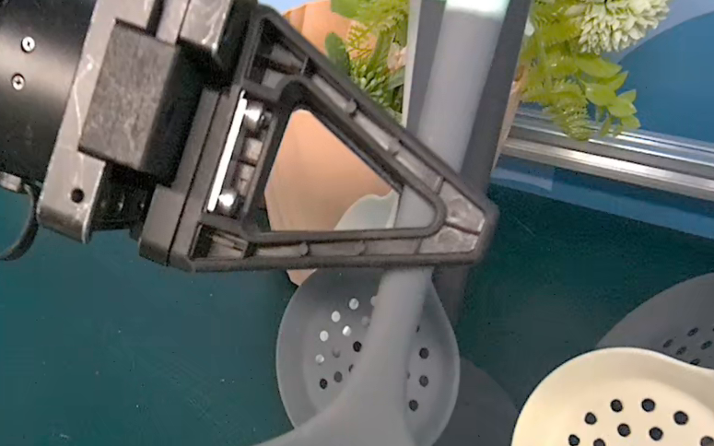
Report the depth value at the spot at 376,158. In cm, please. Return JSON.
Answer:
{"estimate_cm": 18.5}
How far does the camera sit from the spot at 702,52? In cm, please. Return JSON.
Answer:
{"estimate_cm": 58.2}
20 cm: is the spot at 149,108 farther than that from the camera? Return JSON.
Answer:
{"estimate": false}
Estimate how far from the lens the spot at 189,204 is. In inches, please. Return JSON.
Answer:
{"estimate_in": 6.3}
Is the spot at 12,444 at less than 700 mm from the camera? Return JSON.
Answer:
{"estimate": true}
